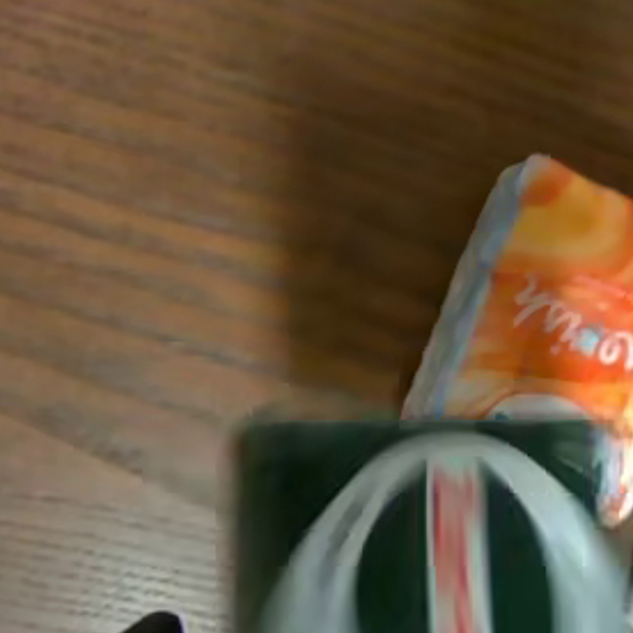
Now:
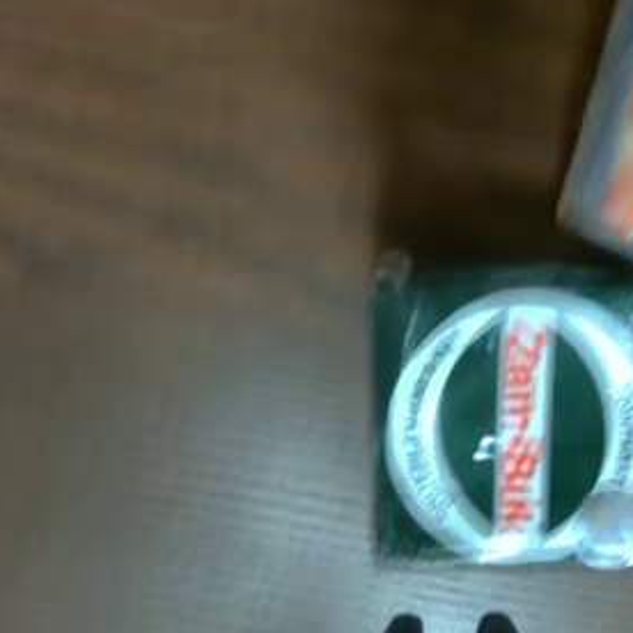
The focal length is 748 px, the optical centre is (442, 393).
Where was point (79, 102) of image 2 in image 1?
out of view
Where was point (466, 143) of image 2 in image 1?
[328, 364]
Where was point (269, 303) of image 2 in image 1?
[138, 496]
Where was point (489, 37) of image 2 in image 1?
[352, 278]
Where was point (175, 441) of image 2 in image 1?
[34, 624]
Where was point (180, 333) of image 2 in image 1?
[48, 521]
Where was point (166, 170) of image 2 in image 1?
[49, 373]
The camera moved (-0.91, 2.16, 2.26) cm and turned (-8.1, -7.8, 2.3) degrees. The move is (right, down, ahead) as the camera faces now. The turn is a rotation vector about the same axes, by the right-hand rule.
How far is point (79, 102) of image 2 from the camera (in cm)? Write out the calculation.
In image 1: out of view, so can't triangulate
Estimated depth ~ 15.9 cm
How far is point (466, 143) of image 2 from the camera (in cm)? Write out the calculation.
In image 1: (328, 364)
Lens distortion: small
Corrected for the turn = (328, 364) rotated by (8.1, 7.8, -2.3) degrees = (427, 260)
Parallax in y = 260 - 143 = 117 px
Pixels from centre = 260 - 393 = -133 px
Depth = (focal length * move down - pixels from centre * move ahead) / parallax = (748 * 2.16 - (-133) * 2.26) / 117 = (1615.68 - (-300.58)) / 117 = 1916.26 / 117 = 16.4 cm
